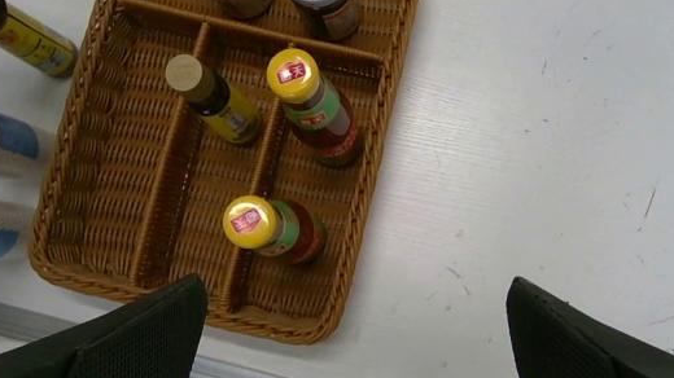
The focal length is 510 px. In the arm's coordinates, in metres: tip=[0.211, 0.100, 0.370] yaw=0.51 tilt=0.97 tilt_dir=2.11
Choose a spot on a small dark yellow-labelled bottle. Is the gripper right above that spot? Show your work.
Small dark yellow-labelled bottle: at (213, 99)
Where the gripper would land: (383, 276)
Error right in the image ≈ -0.130 m
Error up in the image ≈ 0.137 m
Image right, in the arm's axes = (cos(yaw), sin(yaw)) = (cos(0.51), sin(0.51)) = (0.873, 0.488)
Image up, in the arm's axes = (-sin(yaw), cos(yaw)) = (-0.488, 0.873)
Move = error right · image right + error up · image up = -0.130 · (0.873, 0.488) + 0.137 · (-0.488, 0.873) = (-0.180, 0.056) m
Goal = tip + move = (0.211, 0.100) + (-0.180, 0.056) = (0.031, 0.156) m
Length of the move = √((-0.180)² + 0.056²) = 0.189 m
Lined up (within 0.02 m)? 0.189 ≥ 0.02, so no
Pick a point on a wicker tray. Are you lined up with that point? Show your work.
Wicker tray: at (140, 183)
Where the gripper would land: (383, 276)
Error right in the image ≈ -0.247 m
Error up in the image ≈ 0.093 m
Image right, in the arm's axes = (cos(yaw), sin(yaw)) = (cos(0.51), sin(0.51)) = (0.873, 0.488)
Image up, in the arm's axes = (-sin(yaw), cos(yaw)) = (-0.488, 0.873)
Move = error right · image right + error up · image up = -0.247 · (0.873, 0.488) + 0.093 · (-0.488, 0.873) = (-0.261, -0.039) m
Goal = tip + move = (0.211, 0.100) + (-0.261, -0.039) = (-0.050, 0.061) m
Length of the move = √((-0.261)² + (-0.039)²) = 0.264 m
Lined up (within 0.02 m)? 0.264 ≥ 0.02, so no
